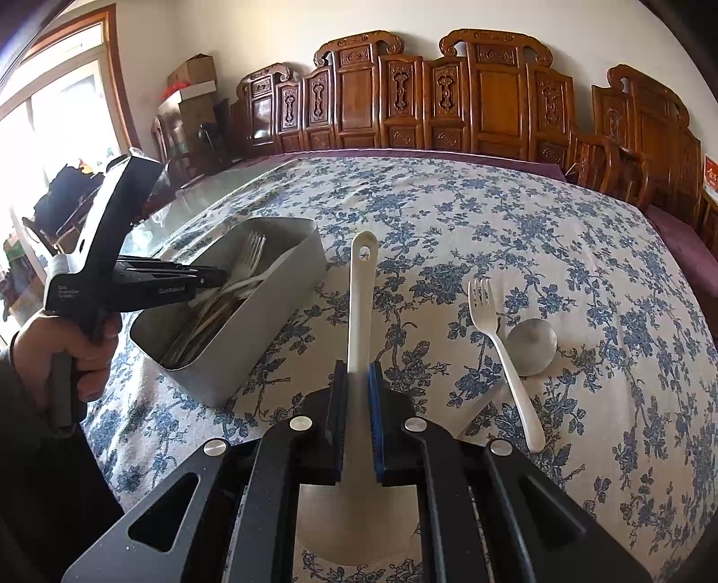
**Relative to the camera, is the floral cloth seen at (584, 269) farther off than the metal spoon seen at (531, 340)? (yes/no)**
Yes.

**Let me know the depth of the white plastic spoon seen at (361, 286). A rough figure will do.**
15 cm.

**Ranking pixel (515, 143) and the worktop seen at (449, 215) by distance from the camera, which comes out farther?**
Pixel (515, 143).

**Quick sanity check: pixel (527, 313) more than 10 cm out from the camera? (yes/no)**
Yes.

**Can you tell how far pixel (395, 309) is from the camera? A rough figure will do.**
25 cm.

